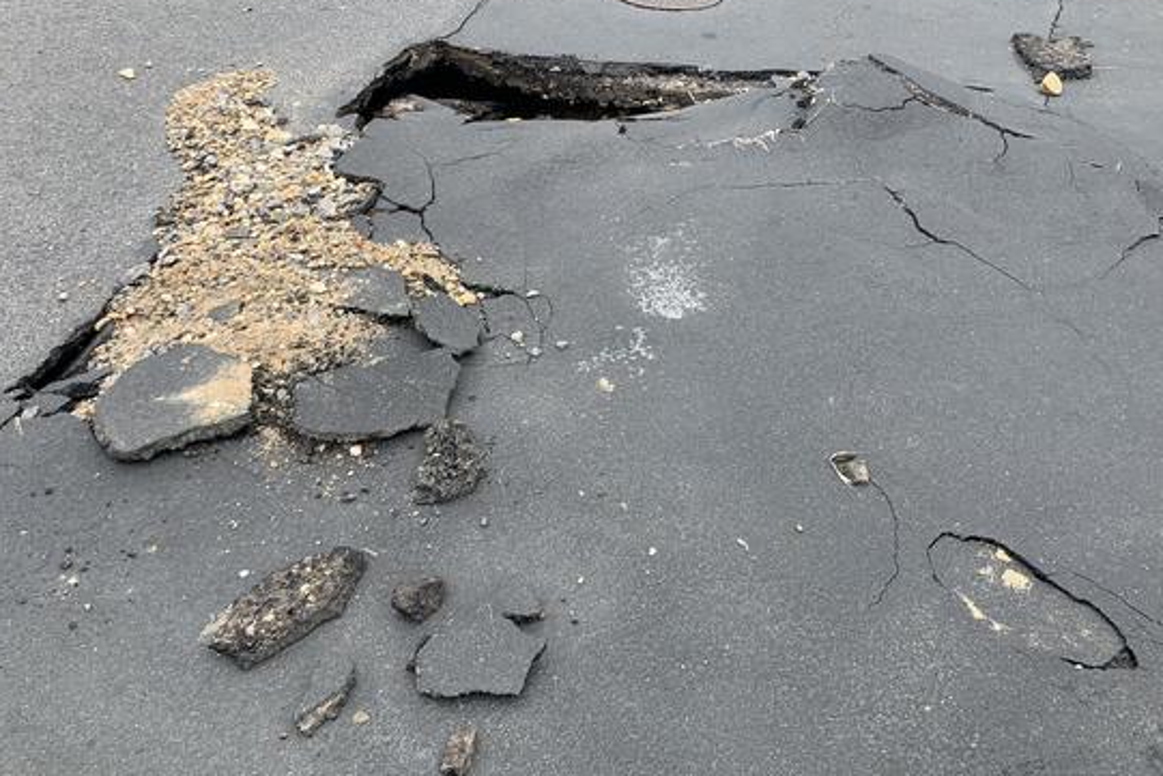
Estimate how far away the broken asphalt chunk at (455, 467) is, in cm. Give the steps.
Endpoints: (448, 419), (448, 503)
Physical size ≈ 28.7 cm
Size in pixels = 503 − 419 = 84 px
Focal length ≈ 1040 px
Distance from the camera = focal length × physical size ÷ size in pixels = 1040 × 28.7 ÷ 84 = 355.3 cm
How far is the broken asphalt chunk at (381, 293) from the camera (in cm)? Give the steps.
Endpoints: (342, 300), (411, 300)
Physical size ≈ 27.6 cm
Size in pixels = 411 − 342 = 69 px
Distance from the camera = focal length × physical size ÷ size in pixels = 1040 × 27.6 ÷ 69 = 416.0 cm
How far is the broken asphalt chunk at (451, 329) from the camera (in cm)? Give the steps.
Endpoints: (410, 308), (482, 339)
Physical size ≈ 31.2 cm
Size in pixels = √((482 − 410)² + (339 − 308)²) = 78 px
Distance from the camera = focal length × physical size ÷ size in pixels = 1040 × 31.2 ÷ 78 = 416.0 cm
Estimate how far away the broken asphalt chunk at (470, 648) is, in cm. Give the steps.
Endpoints: (414, 652), (544, 652)
Physical size ≈ 37.5 cm
Size in pixels = 544 − 414 = 130 px
Distance from the camera = focal length × physical size ÷ size in pixels = 1040 × 37.5 ÷ 130 = 300.0 cm
